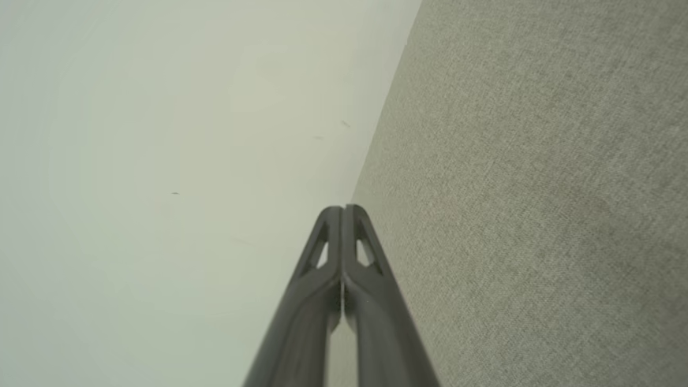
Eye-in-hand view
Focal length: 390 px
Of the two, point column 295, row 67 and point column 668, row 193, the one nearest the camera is point column 668, row 193.
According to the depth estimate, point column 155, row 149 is 52.3 centimetres from the camera.
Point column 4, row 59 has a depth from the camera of 45.1 centimetres.
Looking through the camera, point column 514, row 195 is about 20.6 centimetres away.
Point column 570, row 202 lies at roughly 17.0 centimetres from the camera.
